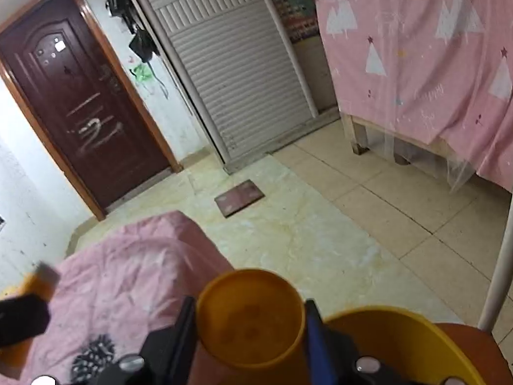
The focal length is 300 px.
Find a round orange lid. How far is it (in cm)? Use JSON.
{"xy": [250, 317], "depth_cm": 11.3}
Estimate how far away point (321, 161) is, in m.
1.759
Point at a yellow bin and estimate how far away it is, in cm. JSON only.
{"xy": [416, 344], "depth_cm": 24.8}
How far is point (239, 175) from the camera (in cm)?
204.5
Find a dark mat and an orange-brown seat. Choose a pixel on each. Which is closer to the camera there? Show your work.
Dark mat: pixel (240, 198), depth ≈ 179.9 cm
Orange-brown seat: pixel (490, 354), depth ≈ 32.9 cm
Compare the depths: 32.9 < 179.9
Closer: orange-brown seat
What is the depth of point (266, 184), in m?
1.813
